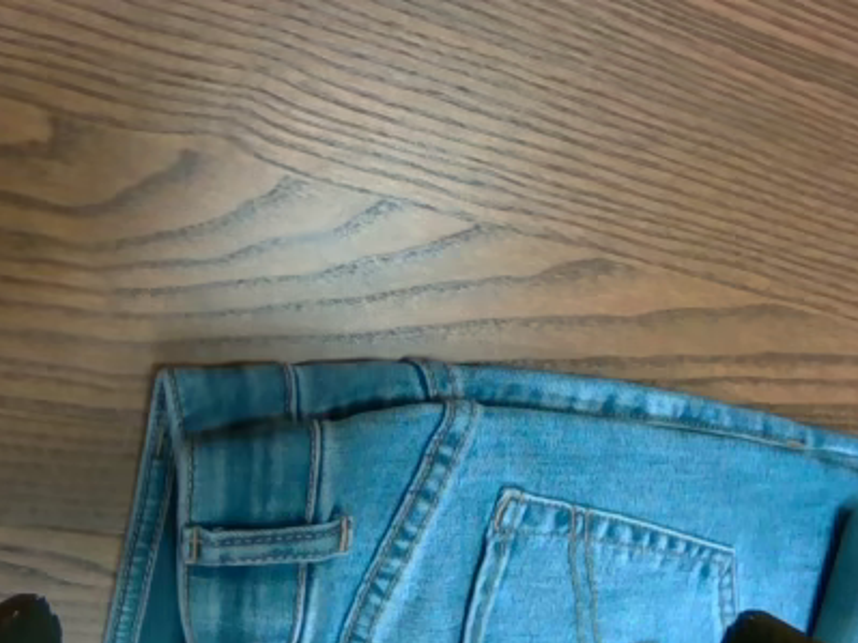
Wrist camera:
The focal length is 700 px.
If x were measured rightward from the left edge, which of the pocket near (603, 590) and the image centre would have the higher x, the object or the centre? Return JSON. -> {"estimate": "the object"}
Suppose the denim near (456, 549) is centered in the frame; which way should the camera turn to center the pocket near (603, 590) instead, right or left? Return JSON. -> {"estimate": "right"}
